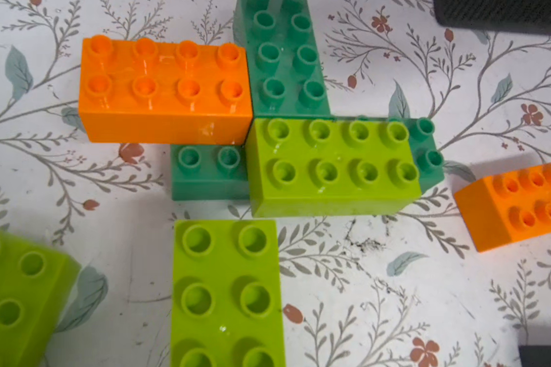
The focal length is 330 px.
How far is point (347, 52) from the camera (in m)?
0.194
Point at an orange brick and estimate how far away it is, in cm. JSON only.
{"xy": [160, 93], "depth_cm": 12.8}
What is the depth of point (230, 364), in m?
0.085
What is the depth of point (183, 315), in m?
0.088
